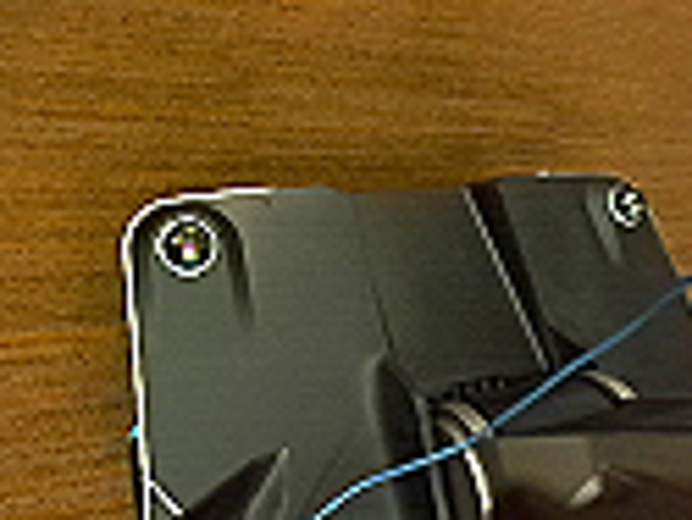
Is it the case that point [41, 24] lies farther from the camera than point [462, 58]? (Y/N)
N
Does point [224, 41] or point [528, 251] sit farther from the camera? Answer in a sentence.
Point [224, 41] lies farther out.
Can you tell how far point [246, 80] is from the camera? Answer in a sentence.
That's 84.5 cm.
